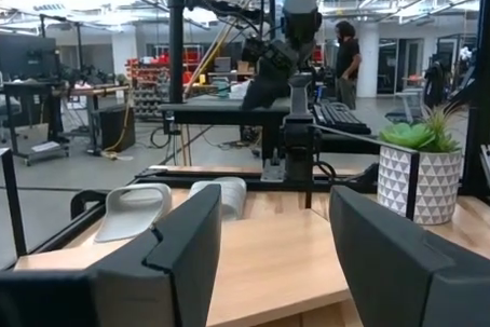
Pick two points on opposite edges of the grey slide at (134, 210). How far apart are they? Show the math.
Actual span ≈ 10.9 cm
Opposite edges: (105, 215), (171, 204)
Span in pixels = √((171 − 105)² + (215 − 204)²) = 67 px
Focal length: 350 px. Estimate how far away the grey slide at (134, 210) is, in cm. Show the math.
Depth = focal length × actual span ÷ span in pixels = 350 × 10.9 ÷ 67 = 56.9 cm
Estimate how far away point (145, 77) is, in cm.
403.9
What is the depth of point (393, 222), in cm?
7.8
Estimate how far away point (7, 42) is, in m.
3.773
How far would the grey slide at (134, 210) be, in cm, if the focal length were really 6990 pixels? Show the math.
Depth = focal length × actual span ÷ span in pixels = 6990 × 10.9 ÷ 67 = 1137.2 cm
